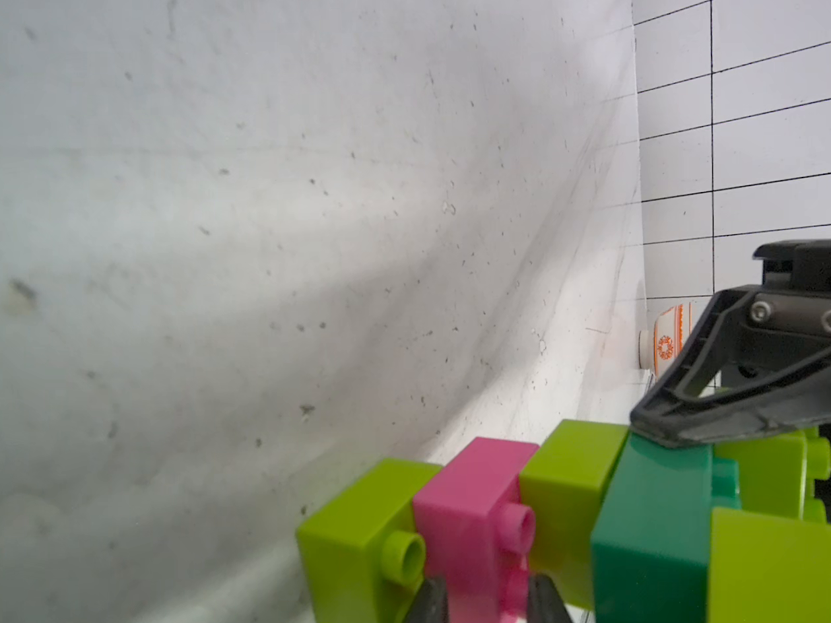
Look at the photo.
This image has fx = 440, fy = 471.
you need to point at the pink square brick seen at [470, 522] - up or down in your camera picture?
up
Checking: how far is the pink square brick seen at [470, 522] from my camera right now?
9 cm
